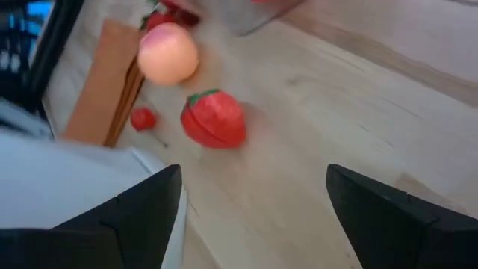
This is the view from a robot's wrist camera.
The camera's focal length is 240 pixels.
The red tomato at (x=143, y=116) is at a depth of 0.245 m.
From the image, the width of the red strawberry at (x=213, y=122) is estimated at 0.045 m.
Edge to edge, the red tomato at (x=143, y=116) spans 0.024 m.
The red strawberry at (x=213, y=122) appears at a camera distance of 0.165 m.
